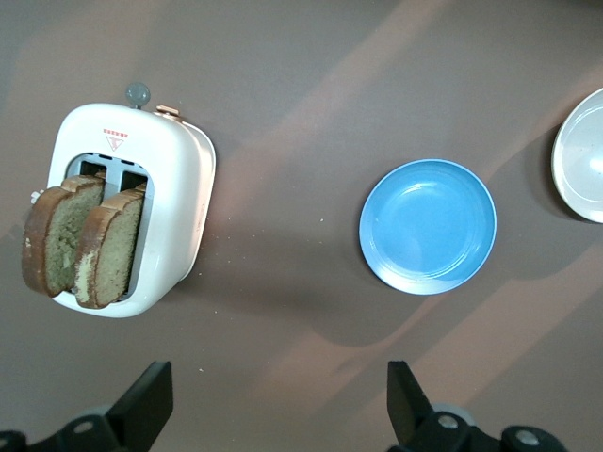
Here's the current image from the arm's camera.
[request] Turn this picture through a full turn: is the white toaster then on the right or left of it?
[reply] left
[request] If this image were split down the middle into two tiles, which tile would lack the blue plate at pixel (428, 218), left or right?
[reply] left
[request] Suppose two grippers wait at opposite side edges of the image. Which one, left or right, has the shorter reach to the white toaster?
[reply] left
